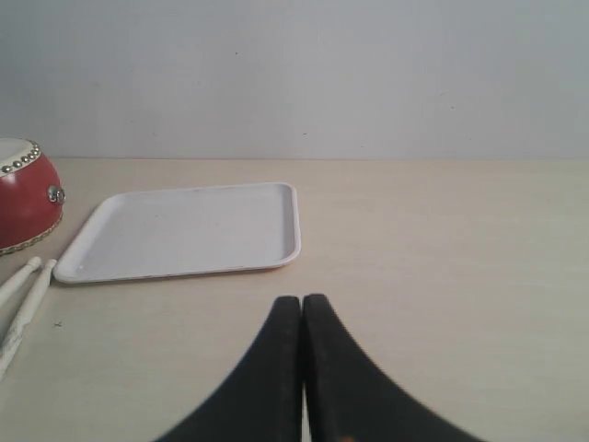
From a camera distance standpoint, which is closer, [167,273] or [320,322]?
[320,322]

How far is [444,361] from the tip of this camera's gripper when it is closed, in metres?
0.281

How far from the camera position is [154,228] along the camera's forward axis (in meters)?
0.561

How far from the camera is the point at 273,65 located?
2.153 feet

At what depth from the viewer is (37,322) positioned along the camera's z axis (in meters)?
0.430

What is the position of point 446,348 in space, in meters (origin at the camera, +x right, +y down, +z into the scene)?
(0.125, 0.118, 0.370)

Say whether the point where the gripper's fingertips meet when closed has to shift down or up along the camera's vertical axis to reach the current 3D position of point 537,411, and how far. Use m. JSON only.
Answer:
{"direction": "down", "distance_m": 0.110}

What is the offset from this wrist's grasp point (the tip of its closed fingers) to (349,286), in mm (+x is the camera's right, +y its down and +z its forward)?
(54, 48, 324)

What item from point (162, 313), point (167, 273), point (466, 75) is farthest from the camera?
point (466, 75)

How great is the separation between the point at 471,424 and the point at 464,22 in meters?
0.477

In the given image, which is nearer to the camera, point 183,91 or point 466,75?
point 466,75

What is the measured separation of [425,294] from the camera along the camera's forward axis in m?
0.428

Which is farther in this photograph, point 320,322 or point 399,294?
point 399,294

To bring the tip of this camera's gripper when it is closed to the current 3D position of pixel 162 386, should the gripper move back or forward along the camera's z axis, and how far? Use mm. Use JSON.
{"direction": "forward", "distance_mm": 235}

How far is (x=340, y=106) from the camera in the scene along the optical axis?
671 millimetres

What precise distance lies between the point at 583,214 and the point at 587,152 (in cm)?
15.7

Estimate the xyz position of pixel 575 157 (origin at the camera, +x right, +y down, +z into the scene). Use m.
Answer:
(0.403, -0.064, 0.652)

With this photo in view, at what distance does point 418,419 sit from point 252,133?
0.676 metres

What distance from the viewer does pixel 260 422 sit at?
6.5 centimetres

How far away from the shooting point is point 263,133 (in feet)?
2.348

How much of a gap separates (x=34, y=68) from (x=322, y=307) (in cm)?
78.6

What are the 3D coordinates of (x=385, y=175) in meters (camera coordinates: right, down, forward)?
(0.134, -0.040, 0.658)

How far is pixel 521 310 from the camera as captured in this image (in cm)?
40.2

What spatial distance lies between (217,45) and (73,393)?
48.4 centimetres

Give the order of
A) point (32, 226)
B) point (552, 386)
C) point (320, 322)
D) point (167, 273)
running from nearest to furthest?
1. point (320, 322)
2. point (552, 386)
3. point (167, 273)
4. point (32, 226)

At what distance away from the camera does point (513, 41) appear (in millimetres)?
586

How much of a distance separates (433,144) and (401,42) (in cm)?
15.7
